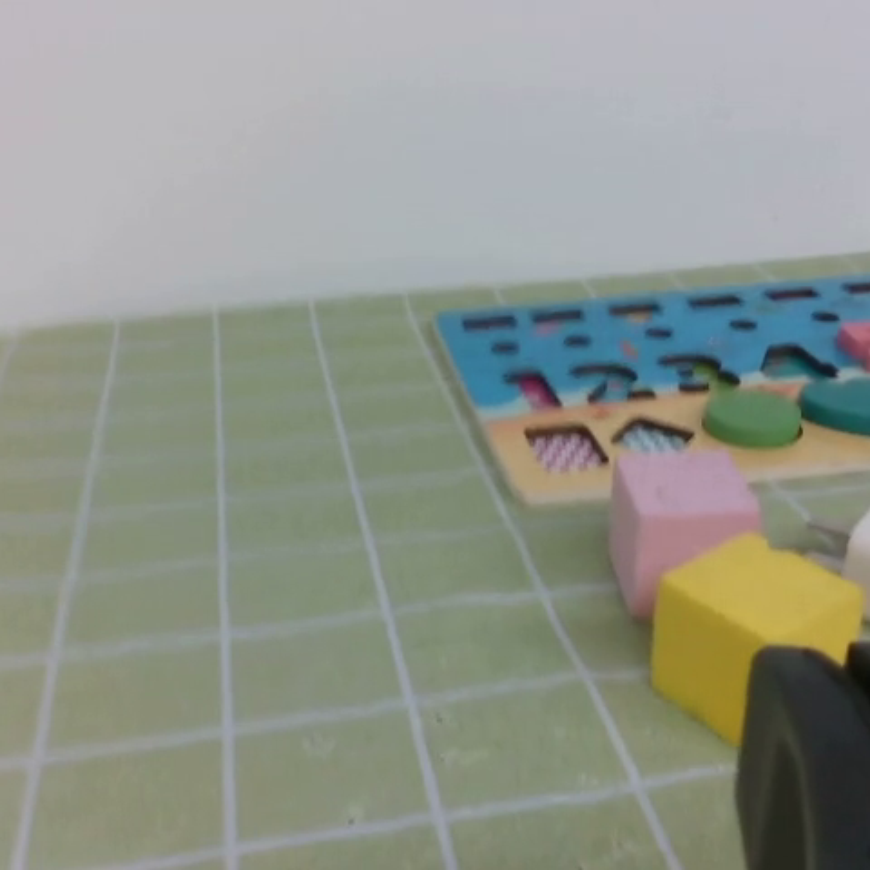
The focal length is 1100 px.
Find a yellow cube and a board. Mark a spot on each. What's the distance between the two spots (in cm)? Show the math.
Yellow cube: at (745, 597), depth ~ 27.9 cm
Board: at (573, 385), depth ~ 47.6 cm
Difference in the image plane ~ 6.6 cm
Depth difference = 47.6 - 27.9 = 19.7 cm
Distance = sqrt(difference in the image plane**2 + depth difference**2) = sqrt(6.6**2 + 19.7**2) = 20.8 cm
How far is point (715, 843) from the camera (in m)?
0.255
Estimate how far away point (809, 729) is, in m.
0.094
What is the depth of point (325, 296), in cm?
58.9
